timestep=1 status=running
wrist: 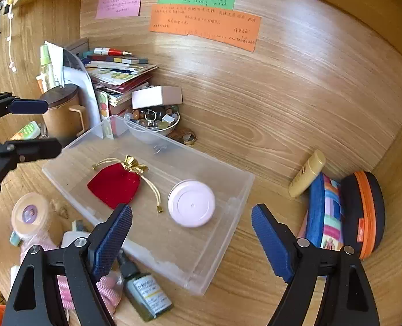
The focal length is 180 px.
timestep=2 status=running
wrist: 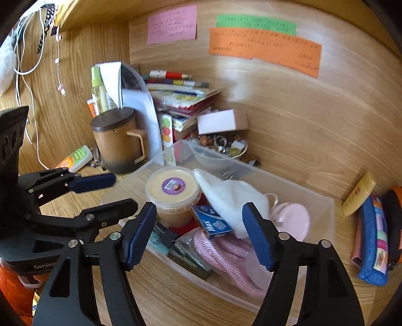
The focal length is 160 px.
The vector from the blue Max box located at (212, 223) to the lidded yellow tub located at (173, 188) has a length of 6.4 centimetres.
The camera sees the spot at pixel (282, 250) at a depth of 6.4 centimetres.
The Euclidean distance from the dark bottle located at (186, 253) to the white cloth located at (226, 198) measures 7.1 centimetres.
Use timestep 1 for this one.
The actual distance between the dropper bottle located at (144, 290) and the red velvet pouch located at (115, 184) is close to 16.6 centimetres.
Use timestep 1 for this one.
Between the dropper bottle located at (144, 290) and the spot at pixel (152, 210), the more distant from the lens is the spot at pixel (152, 210).
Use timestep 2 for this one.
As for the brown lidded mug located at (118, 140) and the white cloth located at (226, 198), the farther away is the brown lidded mug.
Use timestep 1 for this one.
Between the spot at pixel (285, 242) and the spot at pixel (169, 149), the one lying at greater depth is the spot at pixel (169, 149).
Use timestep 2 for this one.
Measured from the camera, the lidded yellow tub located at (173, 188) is 18.3 centimetres away.
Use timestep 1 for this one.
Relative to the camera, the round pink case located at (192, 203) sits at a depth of 21.9 centimetres.
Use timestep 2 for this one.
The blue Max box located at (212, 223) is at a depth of 14.7 centimetres.
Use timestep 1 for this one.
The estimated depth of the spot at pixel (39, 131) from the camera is 29.6 centimetres.
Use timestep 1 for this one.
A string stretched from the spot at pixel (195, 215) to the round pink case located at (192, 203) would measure 1.7 centimetres.
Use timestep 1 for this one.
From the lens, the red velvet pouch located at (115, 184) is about 24.9 centimetres away.
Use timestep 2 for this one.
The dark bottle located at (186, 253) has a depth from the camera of 14.1 centimetres.
